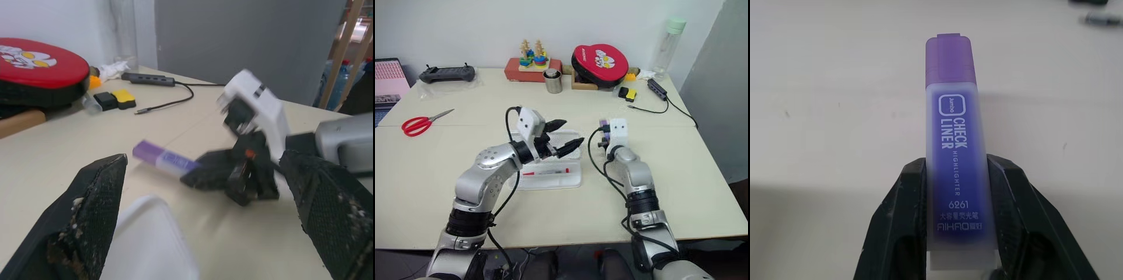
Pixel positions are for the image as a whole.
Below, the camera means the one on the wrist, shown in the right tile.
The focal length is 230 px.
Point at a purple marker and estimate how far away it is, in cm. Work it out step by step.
Location: (953, 181)
Edges: (925, 153), (985, 152)
Size in pixels = √((985 − 925)² + (153 − 152)²) = 60 px
Actual size ≈ 2.4 cm
Depth = focal length × actual size ÷ size in pixels = 230 × 2.4 ÷ 60 = 9.2 cm
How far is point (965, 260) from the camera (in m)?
0.08
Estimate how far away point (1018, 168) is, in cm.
7.5
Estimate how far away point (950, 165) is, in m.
0.09
